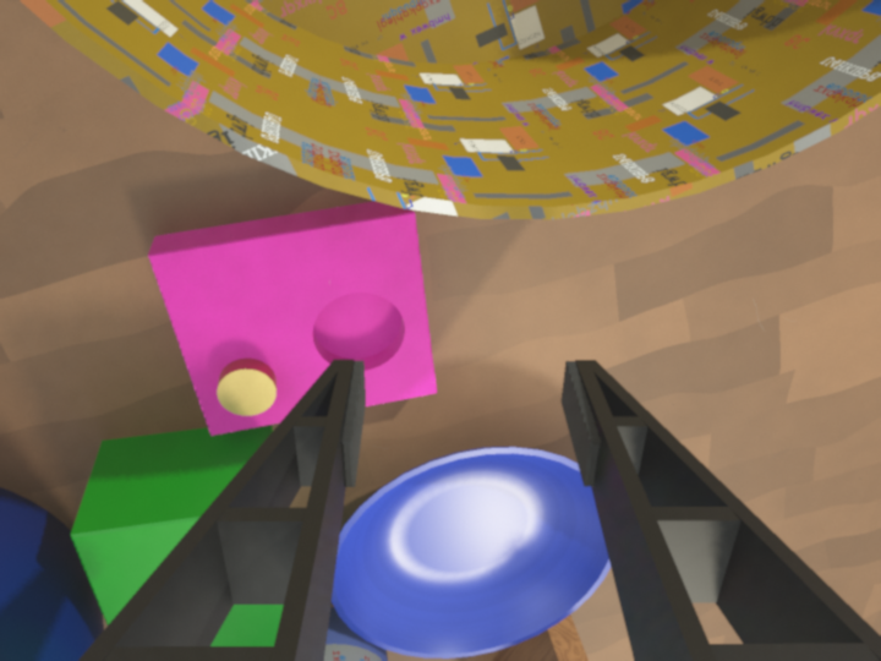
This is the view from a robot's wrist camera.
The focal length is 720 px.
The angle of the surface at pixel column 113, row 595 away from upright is 90°.
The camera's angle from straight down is 33°.
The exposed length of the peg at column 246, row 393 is 0.7 cm.
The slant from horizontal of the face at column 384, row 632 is 52°.
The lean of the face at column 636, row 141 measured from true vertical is 2°.
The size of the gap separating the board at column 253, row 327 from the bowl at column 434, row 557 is 2.7 cm.
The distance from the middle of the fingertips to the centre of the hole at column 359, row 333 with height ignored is 5.2 cm.
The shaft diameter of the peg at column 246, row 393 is 2.0 cm.
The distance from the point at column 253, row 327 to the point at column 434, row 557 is 15.9 cm.
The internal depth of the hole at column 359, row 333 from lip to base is 0.9 cm.
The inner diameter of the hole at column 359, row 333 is 3.4 cm.
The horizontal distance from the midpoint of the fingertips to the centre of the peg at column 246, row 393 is 8.8 cm.
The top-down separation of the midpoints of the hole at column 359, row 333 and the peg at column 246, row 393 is 4.5 cm.
